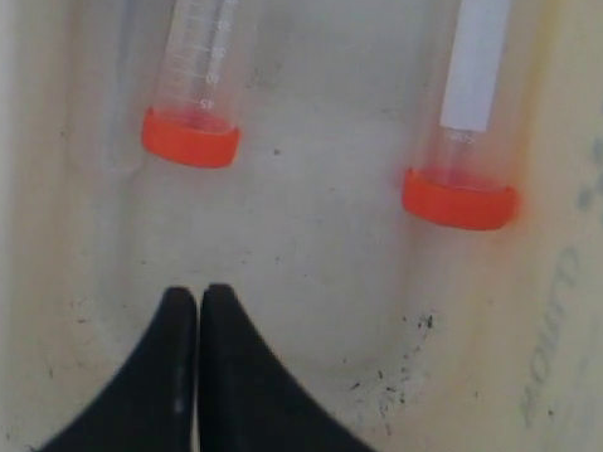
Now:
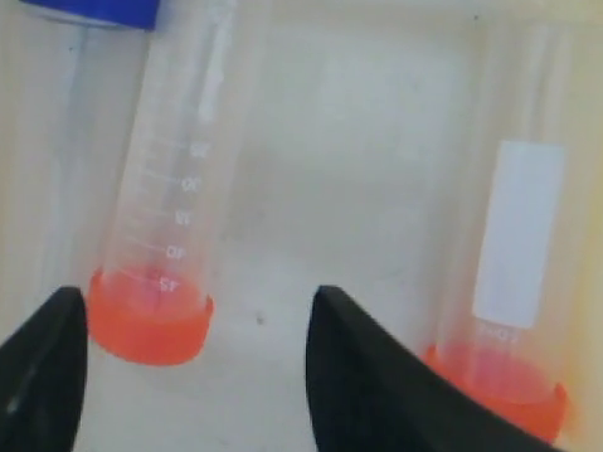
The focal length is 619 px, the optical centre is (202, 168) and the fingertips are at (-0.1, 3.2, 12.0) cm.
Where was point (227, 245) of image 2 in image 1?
[252, 88]
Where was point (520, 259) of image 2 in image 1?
[477, 78]
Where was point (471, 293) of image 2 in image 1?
[440, 110]
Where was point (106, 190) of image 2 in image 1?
[156, 40]
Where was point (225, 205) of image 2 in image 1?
[251, 55]
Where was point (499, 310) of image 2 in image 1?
[460, 119]
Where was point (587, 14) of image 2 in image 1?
out of view
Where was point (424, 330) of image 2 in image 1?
[407, 150]
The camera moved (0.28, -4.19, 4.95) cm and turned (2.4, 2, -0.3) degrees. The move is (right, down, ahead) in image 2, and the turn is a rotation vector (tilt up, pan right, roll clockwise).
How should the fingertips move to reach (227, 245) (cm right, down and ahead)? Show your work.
In image 1: (252, 88)
Lens distortion: small
With the camera's turn undone = (252, 88) rotated by (-2.4, -2, 0.3) degrees = (230, 115)
Shift in y = 115 − 245 = -130 px
Pixels from centre = 115 − 168 = -53 px
Depth = (focal length × move down − pixels from centre × move ahead) / shift = (619 × (-4.19) − (-53) × 4.95) / (-130) = (-2593.61 − (-262.35)) / (-130) = -2331.26 / (-130) = 17.9 cm
Right of the camera = (x − centre x) × depth / focal length = (227 − 202) × 17.9 / 619 = 0.7 cm
Down from the camera = (y − centre y) × depth / focal length = (245 − 168) × 17.9 / 619 = 2.2 cm
From the fingertips = (right, down, depth) − fingertips = (0.7, 2.2, 17.9) − (-0.1, 3.2, 12.0) = (0.8, -1.0, 5.9) cm
Is that point where the fingertips would close? no
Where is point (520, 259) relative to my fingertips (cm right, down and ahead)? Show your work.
In image 1: (477, 78)
Lens distortion: small
With the camera's turn undone = (477, 78) rotated by (-2.4, -2, 0.3) degrees = (451, 107)
Shift in y = 107 − 259 = -152 px
Pixels from centre = 107 − 168 = -61 px
Depth = (focal length × move down − pixels from centre × move ahead) / shift = (619 × (-4.19) − (-61) × 4.95) / (-152) = (-2593.61 − (-301.95)) / (-152) = -2291.66 / (-152) = 15.1 cm
Right of the camera = (x − centre x) × depth / focal length = (520 − 202) × 15.1 / 619 = 7.8 cm
Down from the camera = (y − centre y) × depth / focal length = (259 − 168) × 15.1 / 619 = 2.2 cm
From the fingertips = (right, down, depth) − fingertips = (7.8, 2.2, 15.1) − (-0.1, 3.2, 12.0) = (7.9, -1.0, 3.1) cm
Is that point where the fingertips would close? no
